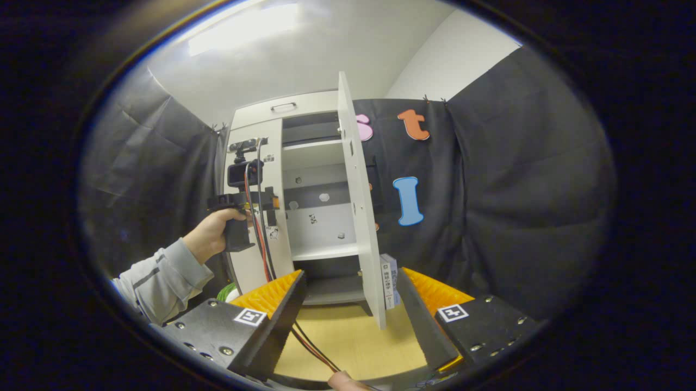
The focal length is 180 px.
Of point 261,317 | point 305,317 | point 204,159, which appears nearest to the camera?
point 261,317

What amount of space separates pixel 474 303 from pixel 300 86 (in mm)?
2631

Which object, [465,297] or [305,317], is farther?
[305,317]

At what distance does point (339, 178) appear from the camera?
90.2 cm

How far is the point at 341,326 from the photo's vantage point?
1.644 ft

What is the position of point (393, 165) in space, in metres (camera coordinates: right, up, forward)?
(0.258, 0.224, 0.975)

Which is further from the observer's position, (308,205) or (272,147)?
(308,205)

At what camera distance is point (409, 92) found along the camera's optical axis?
157.5 cm

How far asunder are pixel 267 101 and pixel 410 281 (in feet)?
2.953

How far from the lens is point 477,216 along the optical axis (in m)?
0.849

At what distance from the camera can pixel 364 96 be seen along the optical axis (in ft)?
7.746

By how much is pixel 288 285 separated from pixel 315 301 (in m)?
0.582

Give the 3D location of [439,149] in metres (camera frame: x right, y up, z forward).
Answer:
(0.574, 0.364, 0.967)

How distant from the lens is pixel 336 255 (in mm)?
567

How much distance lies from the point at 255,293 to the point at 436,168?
1100 millimetres

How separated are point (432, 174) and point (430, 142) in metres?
0.248

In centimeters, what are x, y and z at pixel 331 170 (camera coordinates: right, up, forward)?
(-9.0, 17.7, 90.4)

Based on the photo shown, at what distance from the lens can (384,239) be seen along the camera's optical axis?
0.966m

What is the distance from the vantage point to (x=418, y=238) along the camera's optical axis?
95.5 cm

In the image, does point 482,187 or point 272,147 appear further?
point 482,187

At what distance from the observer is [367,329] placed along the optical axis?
46.1cm

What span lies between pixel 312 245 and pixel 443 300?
0.843 m

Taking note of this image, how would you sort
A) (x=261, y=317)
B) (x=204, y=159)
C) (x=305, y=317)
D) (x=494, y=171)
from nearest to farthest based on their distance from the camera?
1. (x=261, y=317)
2. (x=305, y=317)
3. (x=494, y=171)
4. (x=204, y=159)
